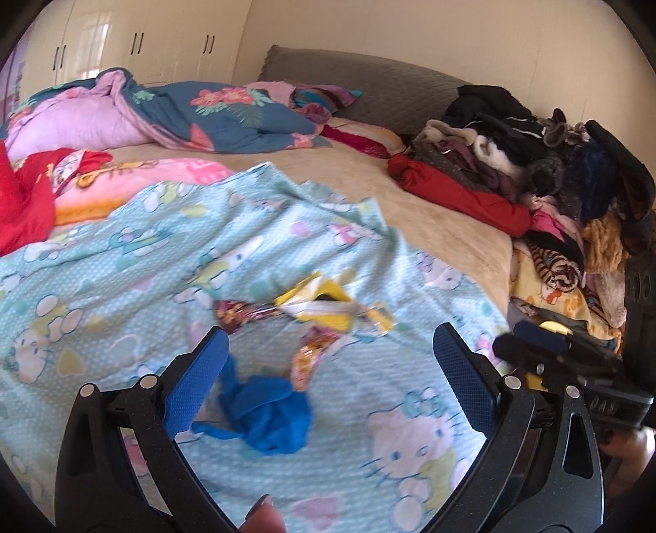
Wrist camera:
Tell me if point x=361, y=387 is farther away than point x=453, y=84. True or false?
Answer:
false
Depth comparison between point x=343, y=138 and point x=124, y=198: which is farther?
Answer:
point x=343, y=138
quick check: point x=445, y=303 or point x=493, y=95 closer to cam?
Answer:
point x=445, y=303
What distance separates point x=361, y=387 from point x=493, y=95? Round it.
Answer:
124 cm
What is the distance between the camera and point x=408, y=366? Round it.
Answer:
22 cm
Not the pixel distance, the real one: how far is point x=453, y=84 from point x=408, y=366? Round it.
Answer:
158 cm
